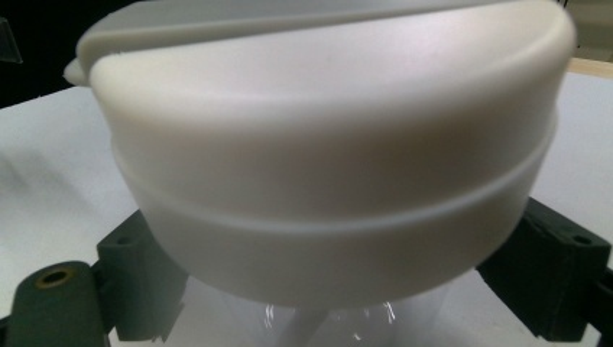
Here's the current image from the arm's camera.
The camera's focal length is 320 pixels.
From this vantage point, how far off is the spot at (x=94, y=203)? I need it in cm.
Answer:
19.6 cm
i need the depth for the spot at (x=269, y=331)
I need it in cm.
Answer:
11.8 cm
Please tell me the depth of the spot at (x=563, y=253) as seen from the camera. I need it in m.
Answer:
0.062 m
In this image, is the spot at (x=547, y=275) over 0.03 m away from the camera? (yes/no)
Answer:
yes
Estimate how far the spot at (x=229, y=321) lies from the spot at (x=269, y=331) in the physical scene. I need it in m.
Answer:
0.024 m
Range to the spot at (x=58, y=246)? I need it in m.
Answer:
0.170 m
